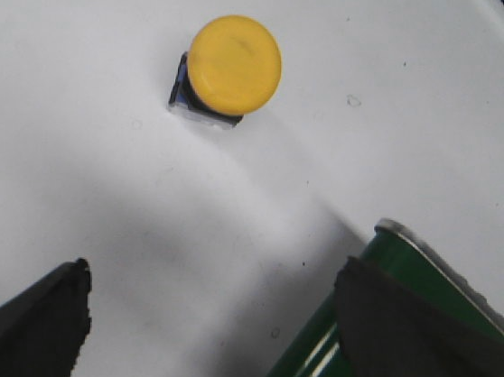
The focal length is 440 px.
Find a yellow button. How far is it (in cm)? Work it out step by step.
Location: (234, 60)
Endpoints: (234, 15), (234, 114)
Apparent span = 114 - 15 = 99 px
Physical span ≈ 4.0 cm
Depth = focal length × physical span / apparent span = 440 × 4.0 / 99 = 17.8 cm
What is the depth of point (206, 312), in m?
0.247
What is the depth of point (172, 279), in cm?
24.3
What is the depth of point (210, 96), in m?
0.174
